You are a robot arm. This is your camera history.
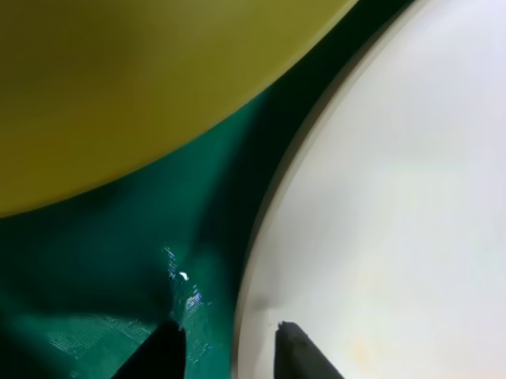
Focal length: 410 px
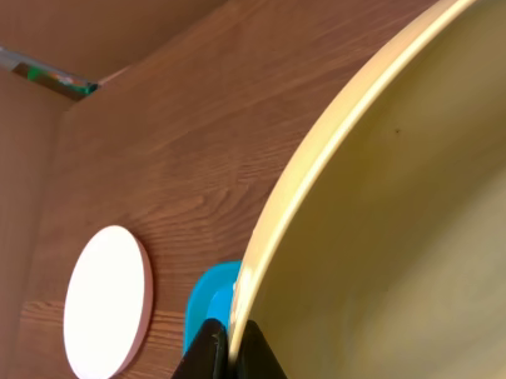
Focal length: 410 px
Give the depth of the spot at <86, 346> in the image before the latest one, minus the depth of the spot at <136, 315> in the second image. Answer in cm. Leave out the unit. -34.8
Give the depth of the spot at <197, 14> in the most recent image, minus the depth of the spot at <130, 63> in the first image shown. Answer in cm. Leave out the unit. 50.5
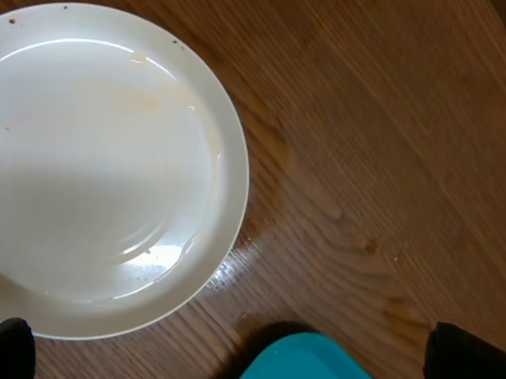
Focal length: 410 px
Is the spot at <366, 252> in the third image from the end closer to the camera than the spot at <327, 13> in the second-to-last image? Yes.
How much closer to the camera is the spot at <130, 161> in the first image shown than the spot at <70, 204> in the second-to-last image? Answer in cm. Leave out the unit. 59.2
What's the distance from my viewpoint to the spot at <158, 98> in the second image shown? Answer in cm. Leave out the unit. 55.9
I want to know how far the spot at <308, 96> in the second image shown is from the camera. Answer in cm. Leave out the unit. 37.4
